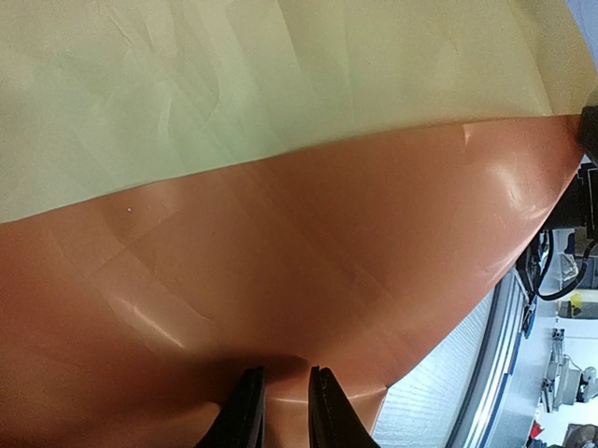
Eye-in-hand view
Comparing the spot at pixel (80, 105) and the spot at pixel (234, 118), the smaller distance from the camera belongs to the spot at pixel (80, 105).
In the real scene, the spot at pixel (76, 22) and the spot at pixel (370, 382) are separated by 17 cm, point to point.
In this image, the depth of the spot at pixel (76, 22) is roughly 7 cm.
From the viewpoint of this photo, the spot at pixel (284, 190) is 10 cm away.
The actual distance between the spot at pixel (80, 105) and the spot at pixel (185, 416) is close to 9 cm.
Comparing how far the spot at pixel (289, 274) and the spot at pixel (370, 382) are from the camera, the farther is the spot at pixel (370, 382).
The distance between the lens and the spot at pixel (185, 416) is 8 cm.
A straight line from the spot at pixel (284, 190) to the spot at pixel (289, 274) would be 3 cm long.
